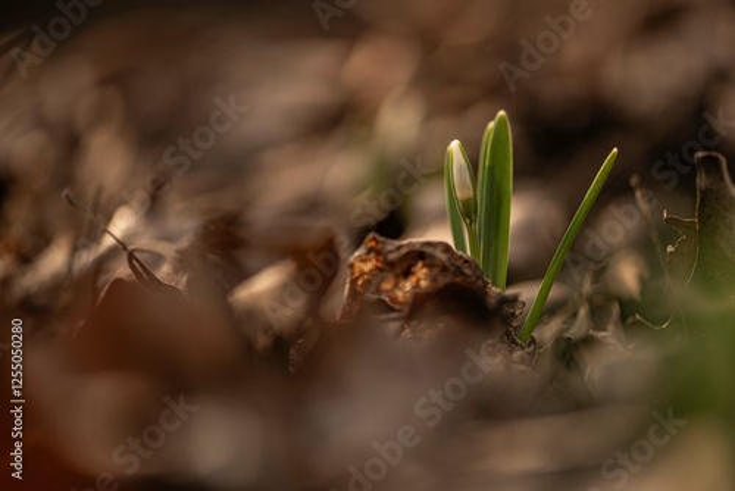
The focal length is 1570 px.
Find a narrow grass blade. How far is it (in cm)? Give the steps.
Location: (566, 247)
Edge pixels: (521, 341), (613, 149)
Span in pixels = √((613 − 521)² + (341 − 149)²) = 213 px
Physical span ≈ 5.5 cm
Distance = focal length × physical span ÷ span in pixels = 1570 × 5.5 ÷ 213 = 40.5 cm
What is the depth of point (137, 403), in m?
0.353
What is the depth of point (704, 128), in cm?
52.9
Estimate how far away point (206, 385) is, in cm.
35.6
